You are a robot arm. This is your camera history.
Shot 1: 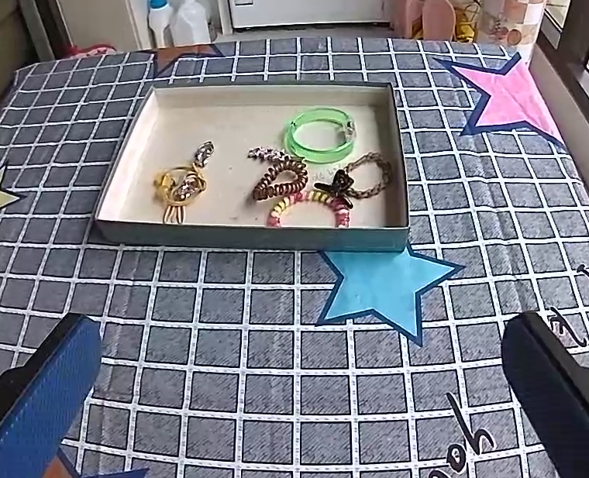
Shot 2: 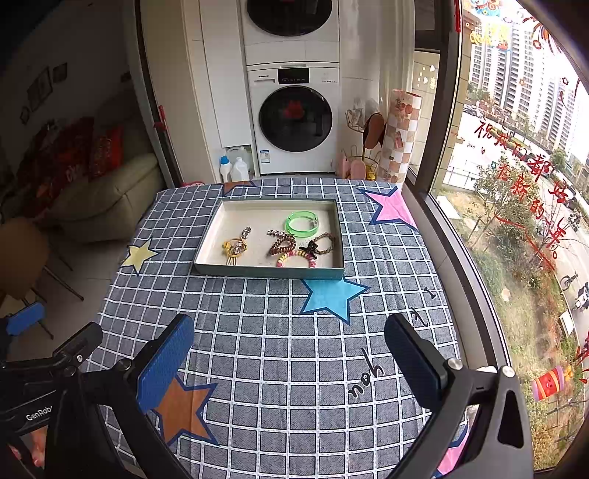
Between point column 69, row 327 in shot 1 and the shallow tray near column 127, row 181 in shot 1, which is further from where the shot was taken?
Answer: The shallow tray near column 127, row 181 in shot 1.
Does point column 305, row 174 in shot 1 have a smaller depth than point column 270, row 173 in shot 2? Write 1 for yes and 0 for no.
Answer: 1
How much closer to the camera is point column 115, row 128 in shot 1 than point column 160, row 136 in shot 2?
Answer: 56.4 centimeters.
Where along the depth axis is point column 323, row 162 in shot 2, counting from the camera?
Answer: About 158.5 centimeters.
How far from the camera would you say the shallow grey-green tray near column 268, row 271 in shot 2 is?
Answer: About 41.8 centimeters.
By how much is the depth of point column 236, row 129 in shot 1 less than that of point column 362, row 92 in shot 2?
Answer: 65.1 centimeters.
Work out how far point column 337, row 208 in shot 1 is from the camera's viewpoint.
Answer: About 45.3 centimeters.
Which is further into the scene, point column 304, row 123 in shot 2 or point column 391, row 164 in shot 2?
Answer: Point column 304, row 123 in shot 2.
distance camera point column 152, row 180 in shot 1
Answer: About 49.3 centimeters.
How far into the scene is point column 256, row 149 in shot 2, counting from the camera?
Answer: About 155.3 centimeters.
